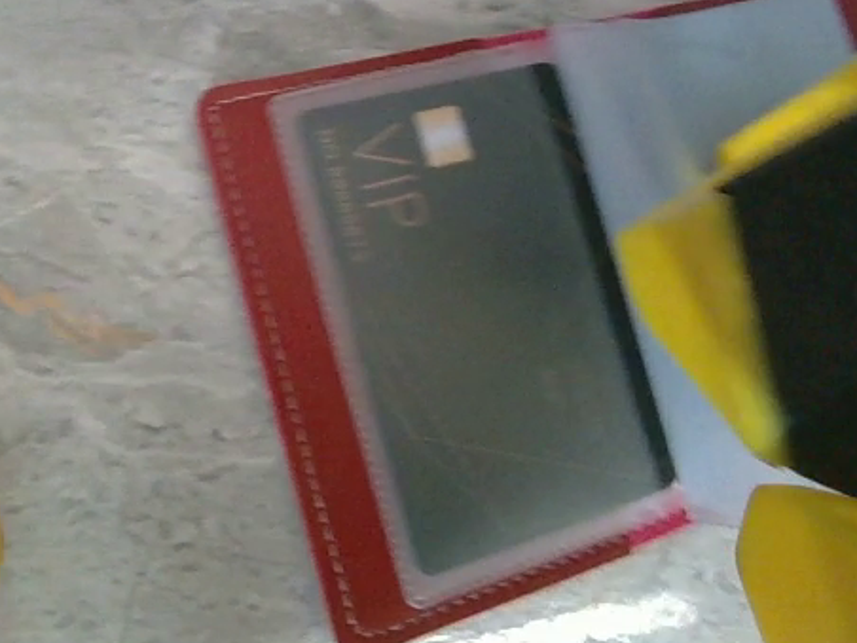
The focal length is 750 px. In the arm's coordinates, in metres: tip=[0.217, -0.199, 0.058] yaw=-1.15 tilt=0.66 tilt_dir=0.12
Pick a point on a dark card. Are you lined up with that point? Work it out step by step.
Dark card: at (501, 342)
Going straight down, the gripper lands at: (320, 487)
Error right in the picture ≈ 0.033 m
Error up in the picture ≈ 0.025 m
Picture right, in the arm's axes = (cos(yaw), sin(yaw)) = (cos(-1.15), sin(-1.15)) = (0.408, -0.913)
Picture up, in the arm's axes = (-sin(yaw), cos(yaw)) = (0.913, 0.408)
Move = error right × picture right + error up × picture up = 0.033 × (0.408, -0.913) + 0.025 × (0.913, 0.408) = (0.036, -0.020) m
Goal = tip + move = (0.217, -0.199) + (0.036, -0.020) = (0.253, -0.219) m
Distance to move = √(0.036² + (-0.020)²) = 0.041 m
Lined up (within 0.02 m)? 0.041 ≥ 0.02, so no
